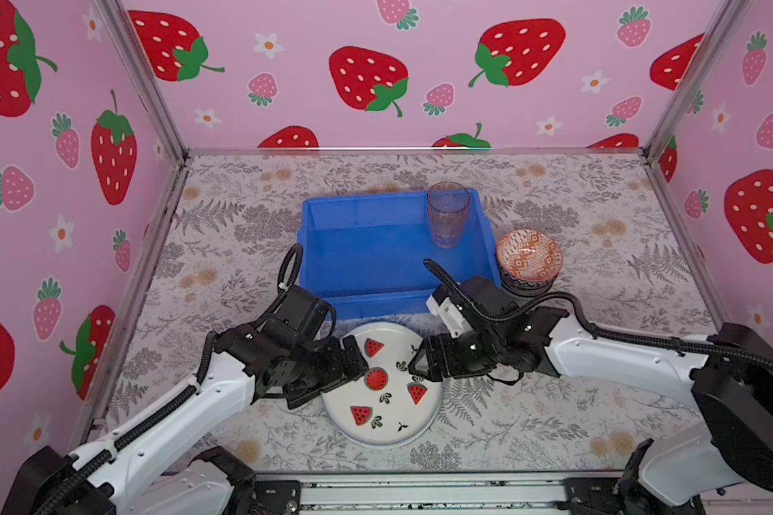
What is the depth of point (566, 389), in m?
0.874
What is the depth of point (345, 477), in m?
0.792
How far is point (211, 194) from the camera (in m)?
1.160
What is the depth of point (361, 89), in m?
1.144
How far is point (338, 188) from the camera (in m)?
1.168
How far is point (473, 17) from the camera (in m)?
1.017
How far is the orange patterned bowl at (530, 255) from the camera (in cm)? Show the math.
Physical span ≈ 11.9 cm
Opposite edges: (497, 255), (563, 255)
Span in pixels = 563 − 497 = 66 px
Focal length ≈ 500 px
Depth = focal length × physical span / span in pixels = 500 × 11.9 / 66 = 90.2 cm
